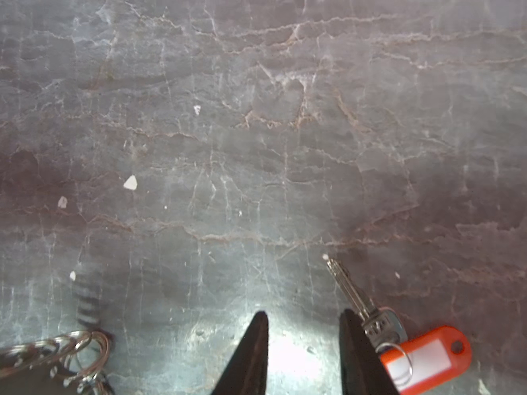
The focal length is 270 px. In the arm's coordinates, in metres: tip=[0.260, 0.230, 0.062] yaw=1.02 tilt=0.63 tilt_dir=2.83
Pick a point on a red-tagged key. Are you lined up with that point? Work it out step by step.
Red-tagged key: pixel (420, 359)
Where the gripper would land if it went straight down: (314, 287)
Offset right in the image ≈ 0.052 m
Offset up in the image ≈ -0.030 m
Image right, in the arm's axes = (cos(yaw), sin(yaw)) = (cos(1.02), sin(1.02)) = (0.523, 0.852)
Image up, in the arm's axes = (-sin(yaw), cos(yaw)) = (-0.852, 0.523)
Move = offset right × image right + offset up × image up = 0.052 × (0.523, 0.852) + (-0.030) × (-0.852, 0.523) = (0.053, 0.029) m
New position = tip + move = (0.260, 0.230) + (0.053, 0.029) = (0.313, 0.259) m
Length of the move = √(0.053² + 0.029²) = 0.060 m
Lined up (within 0.02 m)? 0.060 ≥ 0.02, so no
